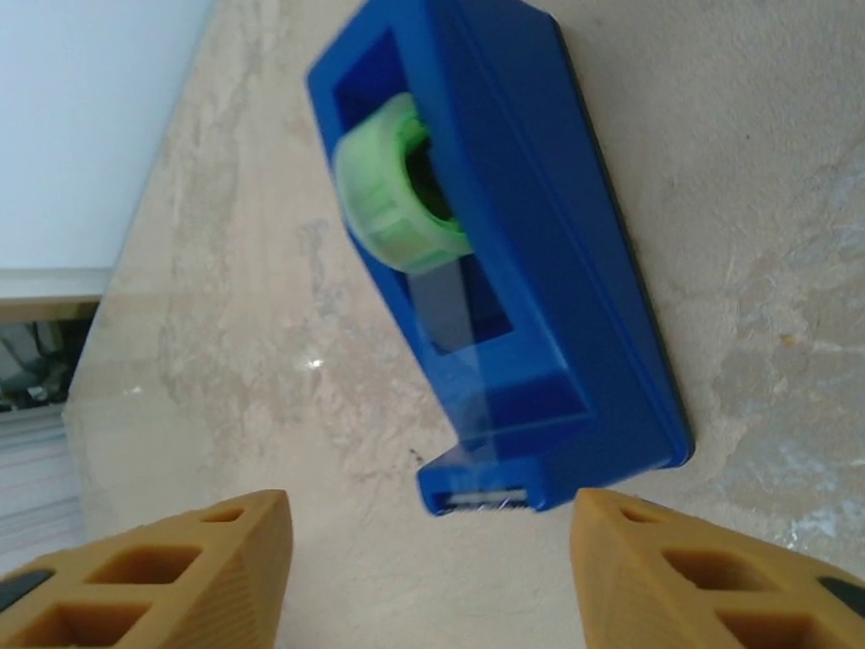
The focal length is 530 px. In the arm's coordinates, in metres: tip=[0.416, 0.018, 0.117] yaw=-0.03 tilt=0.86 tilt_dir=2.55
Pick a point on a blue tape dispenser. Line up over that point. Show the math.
Blue tape dispenser: pixel (541, 271)
Going straight down, the gripper lands at: (560, 459)
Gap right in the image ≈ -0.010 m
Gap up in the image ≈ 0.044 m
Image right, in the arm's axes = (cos(yaw), sin(yaw)) = (cos(-0.03), sin(-0.03)) = (1.000, -0.030)
Image up, in the arm's axes = (-sin(yaw), cos(yaw)) = (0.030, 1.000)
Move = gap right * image right + gap up * image up = -0.010 * (1.000, -0.030) + 0.044 * (0.030, 1.000) = (-0.009, 0.044) m
Target = tip + move = (0.416, 0.018) + (-0.009, 0.044) = (0.407, 0.062) m
Length of the move = sqrt((-0.009)^2 + 0.044^2) = 0.045 m
Lined up before moving (within 0.02 m)? 0.045 >= 0.02, so no
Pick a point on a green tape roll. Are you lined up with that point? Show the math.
Green tape roll: pixel (393, 189)
Going straight down, the gripper lands at: (560, 459)
Gap right in the image ≈ -0.035 m
Gap up in the image ≈ 0.064 m
Image right, in the arm's axes = (cos(yaw), sin(yaw)) = (cos(-0.03), sin(-0.03)) = (1.000, -0.030)
Image up, in the arm's axes = (-sin(yaw), cos(yaw)) = (0.030, 1.000)
Move = gap right * image right + gap up * image up = -0.035 * (1.000, -0.030) + 0.064 * (0.030, 1.000) = (-0.033, 0.065) m
Target = tip + move = (0.416, 0.018) + (-0.033, 0.065) = (0.383, 0.083) m
Length of the move = sqrt((-0.033)^2 + 0.065^2) = 0.073 m
Lined up (within 0.02 m)? 0.073 >= 0.02, so no
